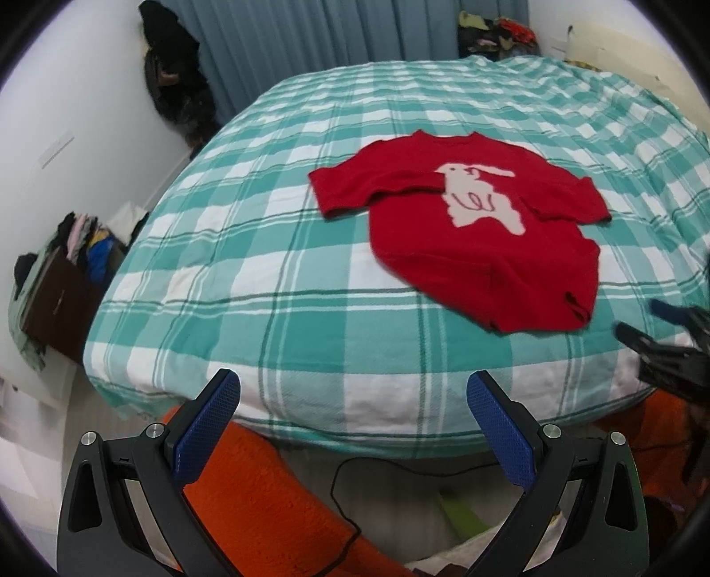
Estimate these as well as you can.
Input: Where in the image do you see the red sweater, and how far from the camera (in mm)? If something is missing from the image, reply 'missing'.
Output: (466, 231), 318 mm
